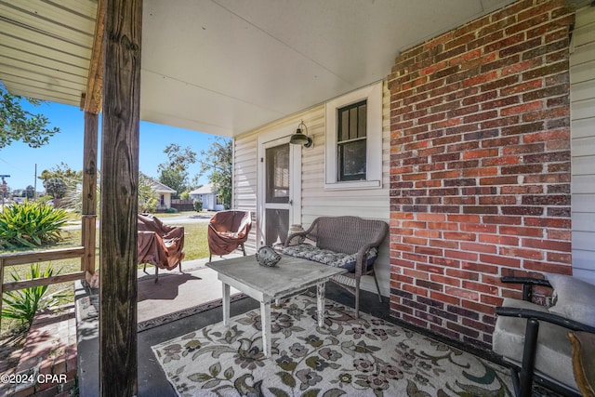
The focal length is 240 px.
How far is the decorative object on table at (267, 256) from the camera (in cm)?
220.9
